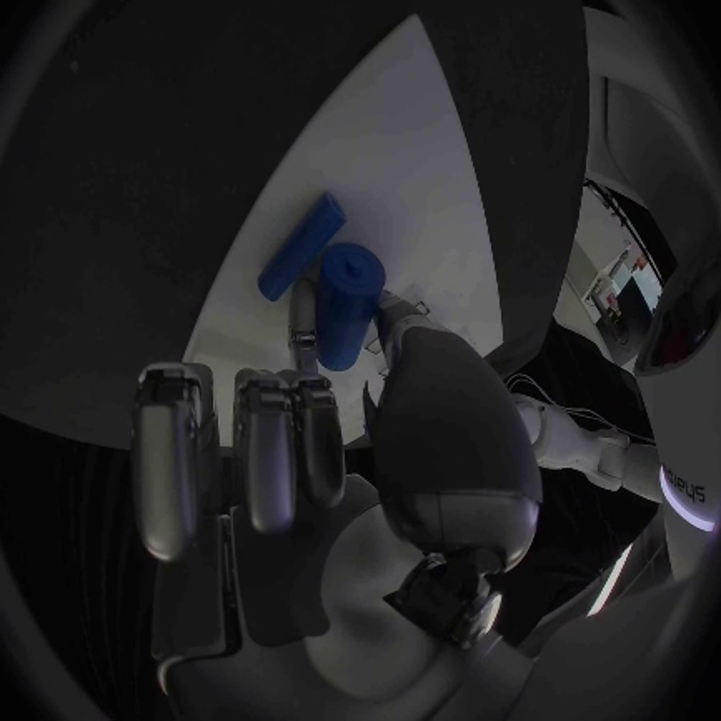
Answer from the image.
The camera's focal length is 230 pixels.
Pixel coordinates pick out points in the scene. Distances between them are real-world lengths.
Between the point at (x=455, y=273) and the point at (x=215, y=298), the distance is 17 cm.
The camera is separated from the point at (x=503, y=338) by 34 cm.
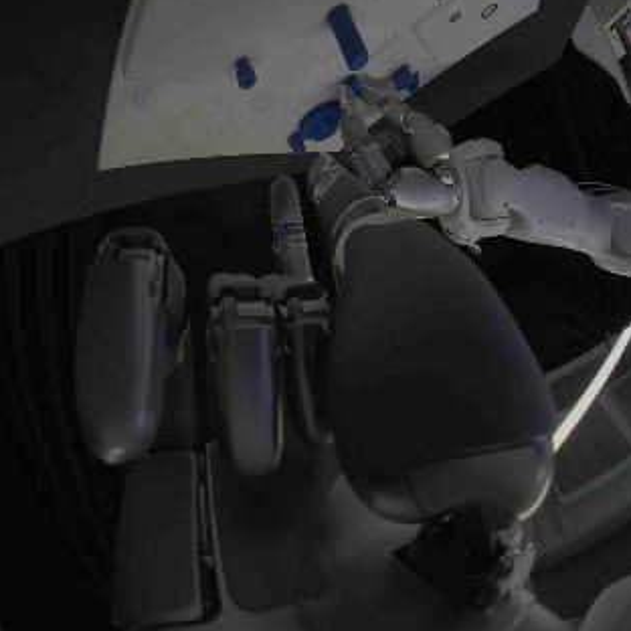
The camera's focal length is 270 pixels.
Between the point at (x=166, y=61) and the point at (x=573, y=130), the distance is 159 cm.
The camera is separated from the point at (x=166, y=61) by 11 cm.
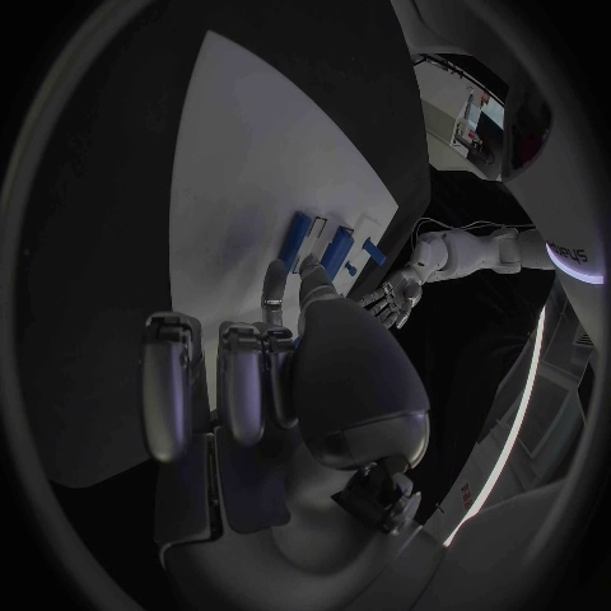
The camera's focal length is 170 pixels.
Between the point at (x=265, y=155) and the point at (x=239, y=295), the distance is 10 cm.
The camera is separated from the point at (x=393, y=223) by 37 cm.
